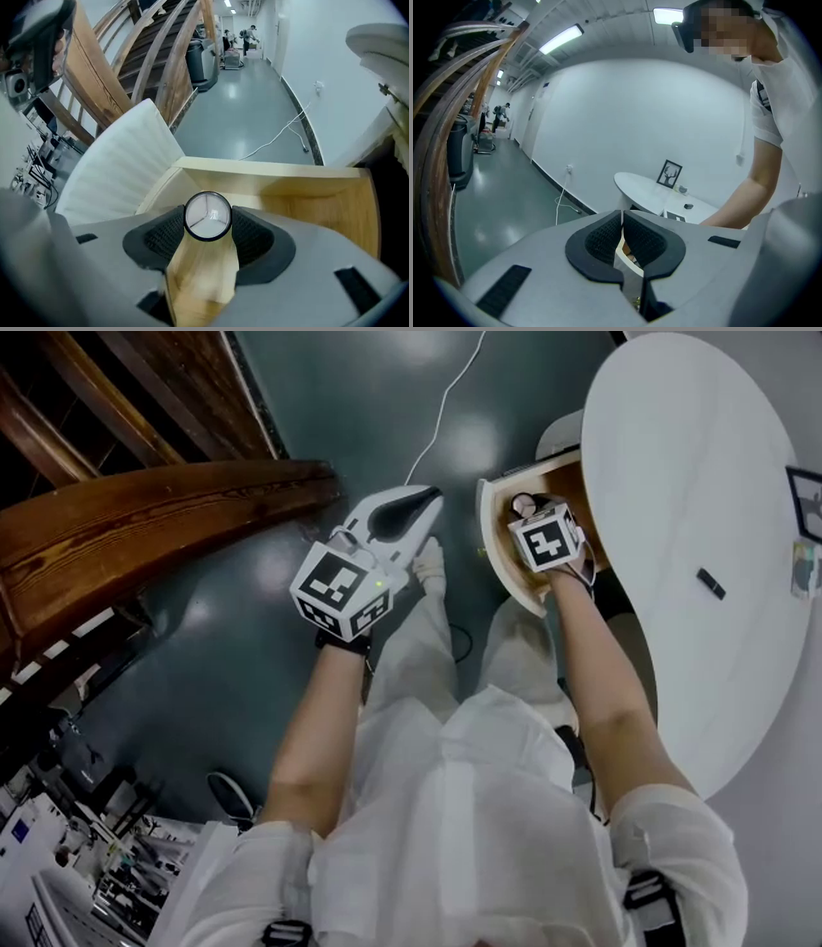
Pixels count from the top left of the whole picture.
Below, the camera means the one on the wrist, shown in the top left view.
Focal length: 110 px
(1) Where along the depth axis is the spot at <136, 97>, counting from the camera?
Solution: 45.4 cm
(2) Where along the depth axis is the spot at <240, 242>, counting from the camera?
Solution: 9.2 cm
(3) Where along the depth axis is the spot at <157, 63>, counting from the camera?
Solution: 66.2 cm
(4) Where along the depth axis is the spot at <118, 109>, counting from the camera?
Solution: 36.0 cm
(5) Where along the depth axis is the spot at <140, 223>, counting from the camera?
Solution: 6.6 cm
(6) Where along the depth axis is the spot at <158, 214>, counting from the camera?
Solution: 8.6 cm
